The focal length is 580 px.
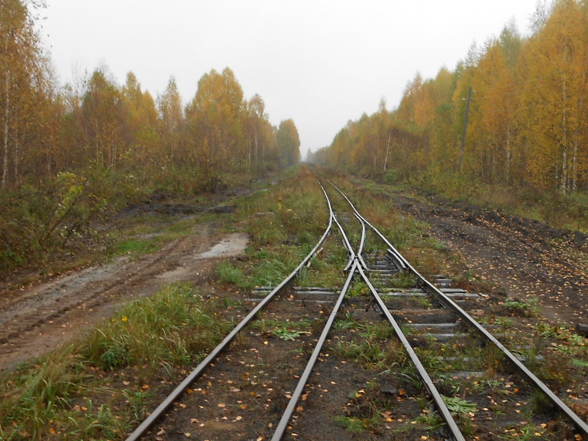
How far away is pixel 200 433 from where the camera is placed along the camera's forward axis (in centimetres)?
509

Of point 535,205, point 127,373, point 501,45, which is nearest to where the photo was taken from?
point 127,373

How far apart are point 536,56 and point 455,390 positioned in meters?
27.4

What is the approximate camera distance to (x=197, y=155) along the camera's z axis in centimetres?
3791

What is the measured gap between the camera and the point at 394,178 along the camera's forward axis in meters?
53.4

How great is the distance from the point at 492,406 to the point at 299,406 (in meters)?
1.93

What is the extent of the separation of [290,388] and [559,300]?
6433 millimetres

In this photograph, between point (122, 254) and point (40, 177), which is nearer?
point (122, 254)

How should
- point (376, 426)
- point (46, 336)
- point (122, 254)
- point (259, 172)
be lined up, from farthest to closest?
point (259, 172)
point (122, 254)
point (46, 336)
point (376, 426)

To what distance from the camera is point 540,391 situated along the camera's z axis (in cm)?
550

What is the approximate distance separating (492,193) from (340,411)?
26729 mm

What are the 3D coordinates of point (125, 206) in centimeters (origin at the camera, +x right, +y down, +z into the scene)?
(-746, -53, 2698)

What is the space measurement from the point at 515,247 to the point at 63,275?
11794mm

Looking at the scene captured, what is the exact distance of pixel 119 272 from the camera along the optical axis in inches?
527

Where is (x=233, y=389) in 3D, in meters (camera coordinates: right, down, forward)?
(-0.64, 1.82, 6.13)

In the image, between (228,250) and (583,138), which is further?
(583,138)

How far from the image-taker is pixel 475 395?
5.71 m

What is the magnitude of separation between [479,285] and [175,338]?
6.09 m

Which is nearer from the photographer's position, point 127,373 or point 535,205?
point 127,373

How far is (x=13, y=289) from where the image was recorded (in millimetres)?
11905

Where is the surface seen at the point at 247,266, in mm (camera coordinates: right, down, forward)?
(-1017, 1062, 13144)

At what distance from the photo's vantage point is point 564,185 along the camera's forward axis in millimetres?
26738

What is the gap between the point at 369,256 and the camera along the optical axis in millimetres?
13883
